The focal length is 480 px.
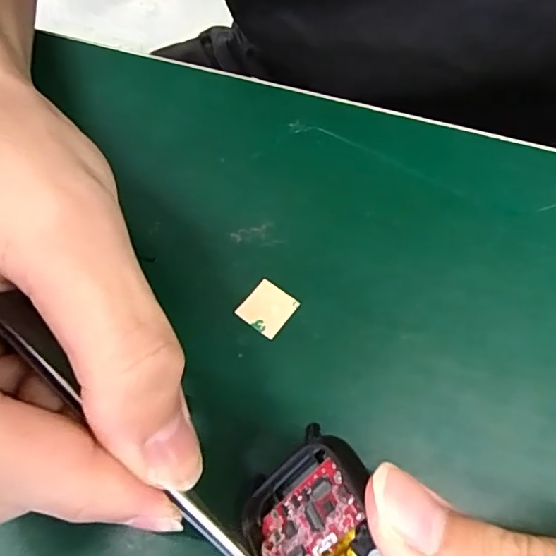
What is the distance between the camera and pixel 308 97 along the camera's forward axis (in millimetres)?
202

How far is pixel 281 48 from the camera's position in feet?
1.10

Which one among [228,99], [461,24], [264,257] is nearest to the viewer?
[264,257]

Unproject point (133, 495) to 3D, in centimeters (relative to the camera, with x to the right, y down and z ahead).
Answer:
(-3.0, 4.5, 11.2)

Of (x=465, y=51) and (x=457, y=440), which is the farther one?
(x=465, y=51)

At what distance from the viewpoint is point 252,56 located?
416mm

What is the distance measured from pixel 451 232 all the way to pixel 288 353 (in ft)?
0.23

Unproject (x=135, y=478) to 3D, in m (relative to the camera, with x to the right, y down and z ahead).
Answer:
(-0.030, 0.042, 0.113)

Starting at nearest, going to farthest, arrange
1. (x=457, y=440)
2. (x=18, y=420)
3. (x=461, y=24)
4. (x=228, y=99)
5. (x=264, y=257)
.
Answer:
(x=18, y=420) → (x=457, y=440) → (x=264, y=257) → (x=228, y=99) → (x=461, y=24)

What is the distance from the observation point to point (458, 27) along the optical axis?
0.24 m

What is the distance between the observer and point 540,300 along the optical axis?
0.15 m

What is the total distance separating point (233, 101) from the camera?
0.667 ft

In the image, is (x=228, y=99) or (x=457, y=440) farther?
(x=228, y=99)

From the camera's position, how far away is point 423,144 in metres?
0.18

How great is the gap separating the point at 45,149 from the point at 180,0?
1.66 meters

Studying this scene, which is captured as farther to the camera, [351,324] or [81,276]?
[351,324]

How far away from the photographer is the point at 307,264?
0.17m

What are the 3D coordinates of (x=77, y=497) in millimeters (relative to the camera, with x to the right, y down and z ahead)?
(-39, 42, 105)

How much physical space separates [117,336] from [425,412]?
0.290 feet

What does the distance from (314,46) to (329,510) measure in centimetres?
29.2

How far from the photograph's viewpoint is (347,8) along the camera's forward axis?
277 mm

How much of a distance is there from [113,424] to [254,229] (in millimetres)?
86

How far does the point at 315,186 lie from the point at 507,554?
12.9cm
